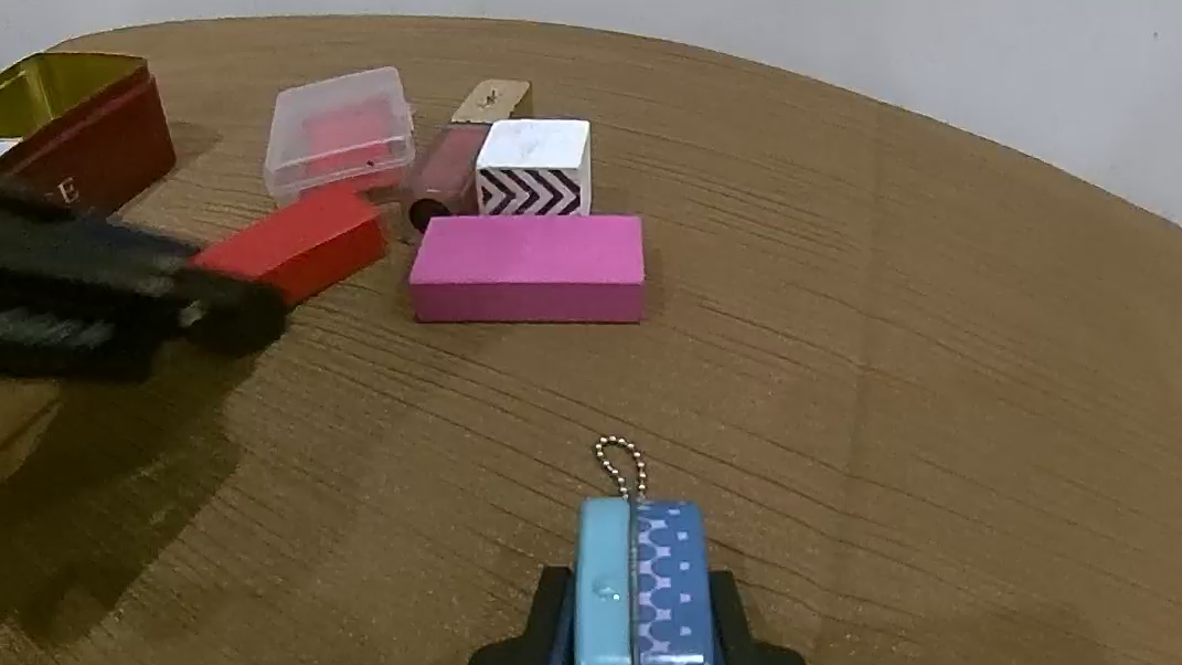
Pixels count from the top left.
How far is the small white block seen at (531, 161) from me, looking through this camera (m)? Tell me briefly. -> Approximately 0.179m.
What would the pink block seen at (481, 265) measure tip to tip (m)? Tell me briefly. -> Best guess, 0.061m.
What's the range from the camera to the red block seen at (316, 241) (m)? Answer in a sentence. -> The depth is 0.176m.
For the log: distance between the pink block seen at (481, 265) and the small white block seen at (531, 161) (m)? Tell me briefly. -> roughly 0.033m
